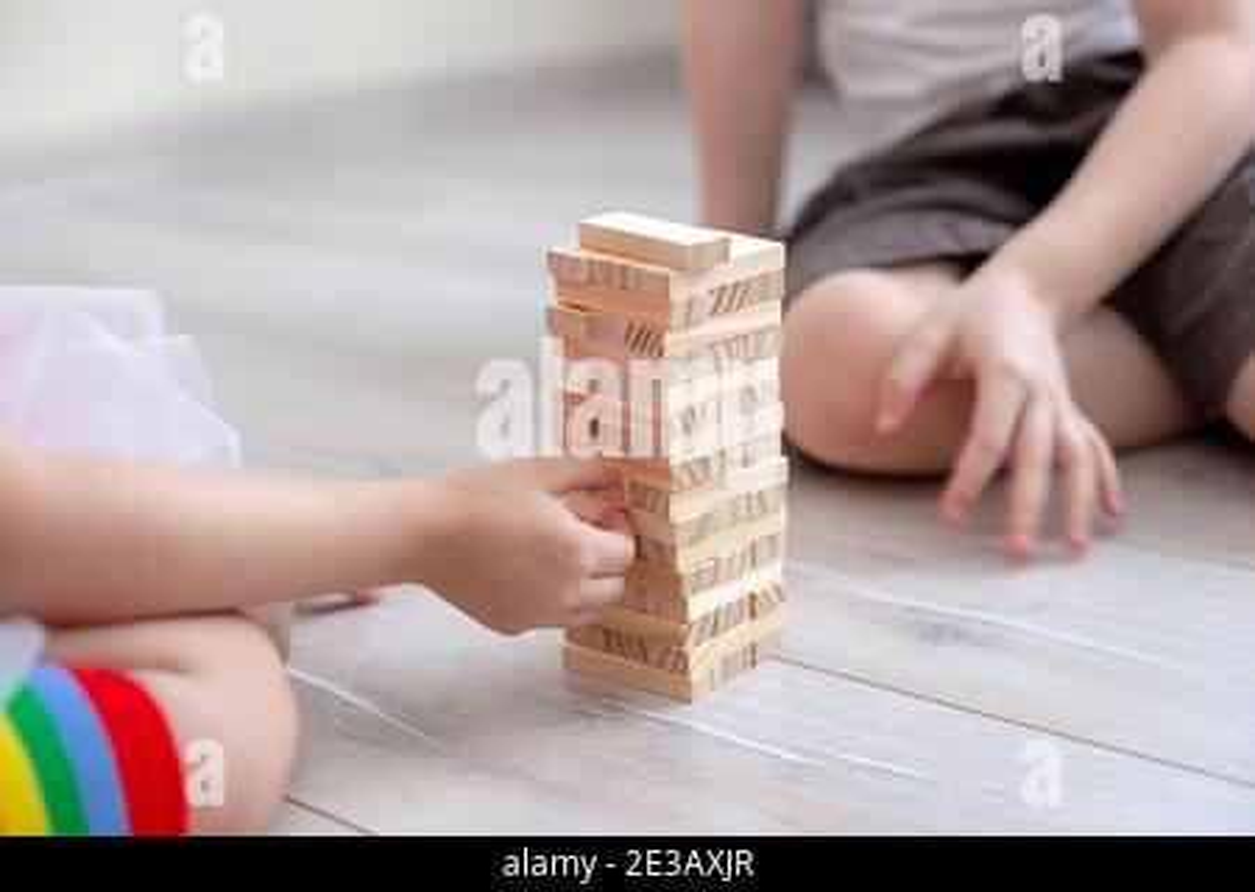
Determine the length of the wooden block tower. In m, please.

About 0.20 meters

Tell me how far it is between the wooden block tower at 681,444 and the top wooden block at 656,241. In m, please.

About 0.09 meters

